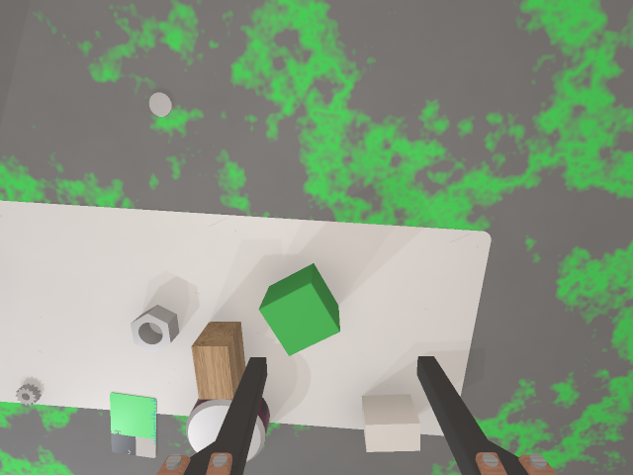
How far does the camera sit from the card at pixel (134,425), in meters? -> 0.383m
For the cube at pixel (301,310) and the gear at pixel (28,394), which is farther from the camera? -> the gear
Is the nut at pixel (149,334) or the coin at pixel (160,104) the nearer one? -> the coin
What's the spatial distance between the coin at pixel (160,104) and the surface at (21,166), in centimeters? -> 15.5cm
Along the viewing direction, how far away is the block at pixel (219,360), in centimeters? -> 30.5cm
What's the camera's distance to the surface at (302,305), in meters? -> 0.281m
